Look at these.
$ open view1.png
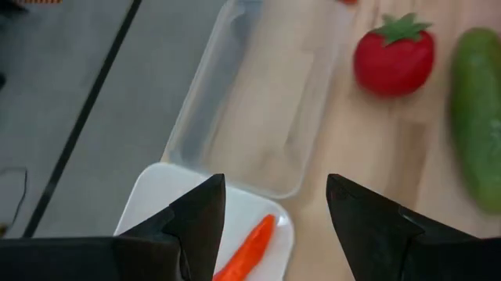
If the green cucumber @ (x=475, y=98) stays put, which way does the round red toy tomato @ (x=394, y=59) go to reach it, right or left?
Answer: Right.
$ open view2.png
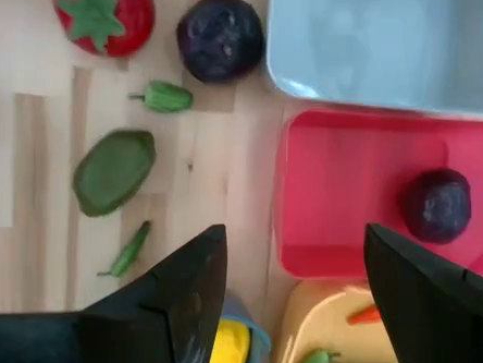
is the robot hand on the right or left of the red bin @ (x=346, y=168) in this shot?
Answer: Left.
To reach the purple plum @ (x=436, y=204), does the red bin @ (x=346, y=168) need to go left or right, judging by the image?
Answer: Right.
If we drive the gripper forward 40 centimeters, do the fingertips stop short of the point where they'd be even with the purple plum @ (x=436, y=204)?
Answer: No.
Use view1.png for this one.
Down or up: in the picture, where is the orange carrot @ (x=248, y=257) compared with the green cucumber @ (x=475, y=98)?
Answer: Down.
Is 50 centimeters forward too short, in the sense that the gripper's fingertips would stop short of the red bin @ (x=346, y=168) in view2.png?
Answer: No.
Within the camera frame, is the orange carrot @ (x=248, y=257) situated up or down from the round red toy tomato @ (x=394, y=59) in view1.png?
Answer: Down.
